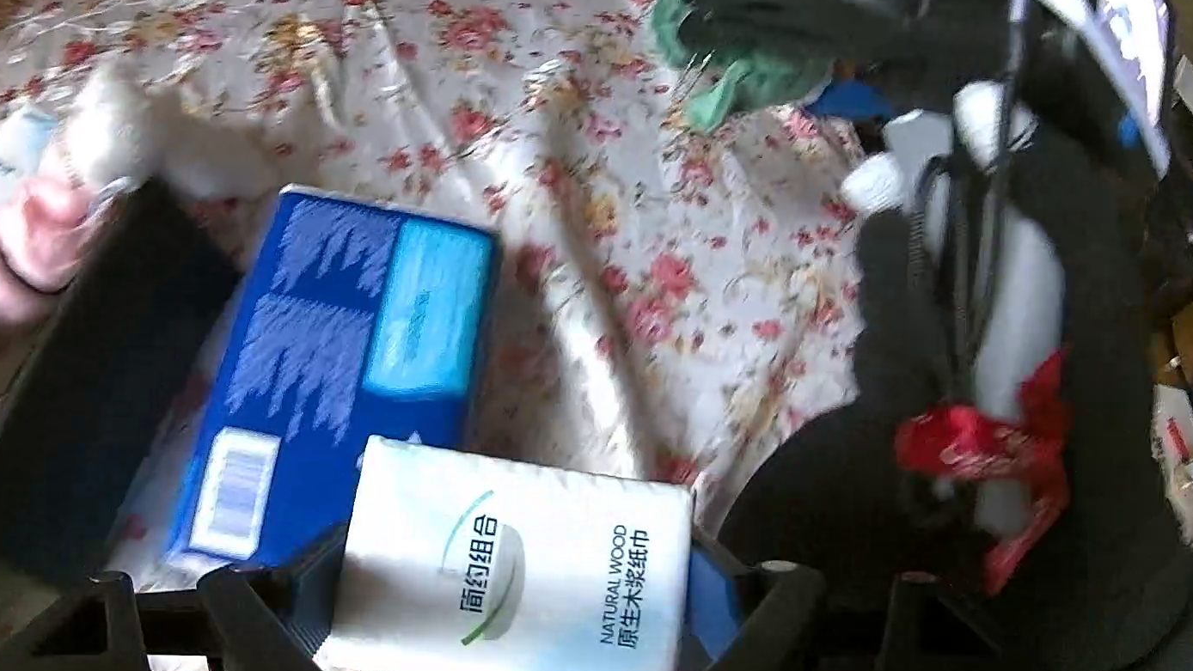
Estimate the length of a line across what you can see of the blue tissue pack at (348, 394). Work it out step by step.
True size ≈ 8.9 cm
Endpoints: (219, 363), (467, 424)
Size in pixels = √((467 − 219)² + (424 − 363)²) = 255 px
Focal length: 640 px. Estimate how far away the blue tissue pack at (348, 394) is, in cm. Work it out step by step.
Distance from the camera = focal length × true size ÷ size in pixels = 640 × 8.9 ÷ 255 = 22.3 cm
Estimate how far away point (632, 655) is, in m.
0.114
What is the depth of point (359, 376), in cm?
21.5
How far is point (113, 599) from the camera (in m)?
0.079
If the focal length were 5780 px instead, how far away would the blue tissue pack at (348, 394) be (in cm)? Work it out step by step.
Distance from the camera = focal length × true size ÷ size in pixels = 5780 × 8.9 ÷ 255 = 201.7 cm
